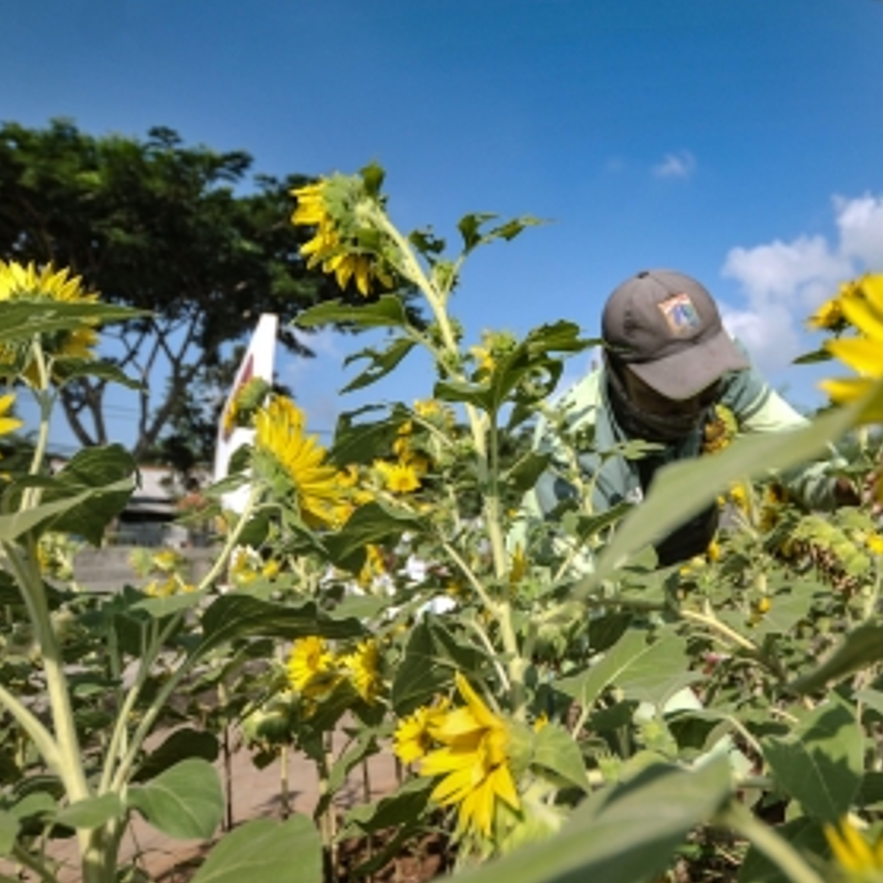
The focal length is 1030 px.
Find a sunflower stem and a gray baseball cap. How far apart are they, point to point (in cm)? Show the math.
Sunflower stem: at (479, 447), depth ~ 91.1 cm
Gray baseball cap: at (669, 333), depth ~ 144.6 cm
Difference across the image ~ 23.7 cm
Depth difference = 144.6 - 91.1 = 53.5 cm
Distance = sqrt(difference across the image**2 + depth difference**2) = sqrt(23.7**2 + 53.5**2) = 58.5 cm
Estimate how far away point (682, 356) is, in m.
1.44
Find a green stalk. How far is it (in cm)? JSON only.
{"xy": [58, 675], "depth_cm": 71.1}
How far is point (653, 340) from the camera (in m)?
1.45
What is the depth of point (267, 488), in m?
0.90
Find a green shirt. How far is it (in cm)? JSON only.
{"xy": [637, 473], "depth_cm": 164.1}
